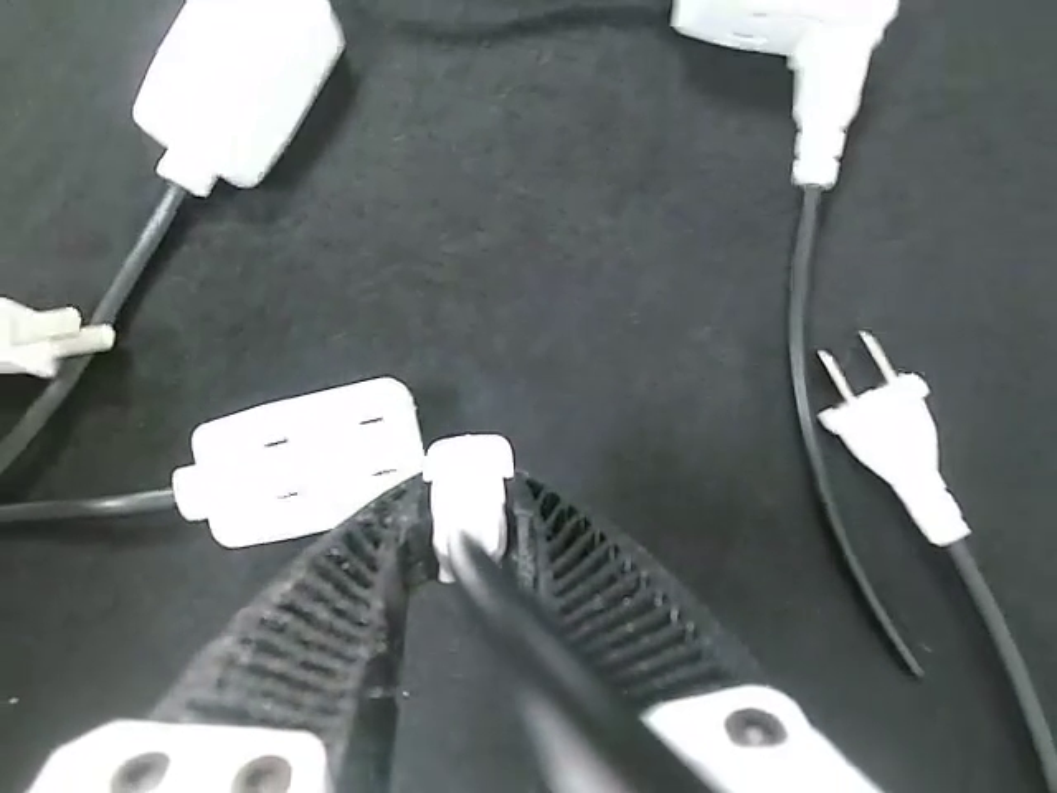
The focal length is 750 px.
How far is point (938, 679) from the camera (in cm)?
19.1
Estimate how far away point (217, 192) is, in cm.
19.3
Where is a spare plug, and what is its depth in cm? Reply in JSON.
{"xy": [891, 433], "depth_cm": 18.7}
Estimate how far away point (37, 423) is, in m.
0.18
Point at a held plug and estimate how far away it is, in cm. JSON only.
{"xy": [468, 478], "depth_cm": 12.6}
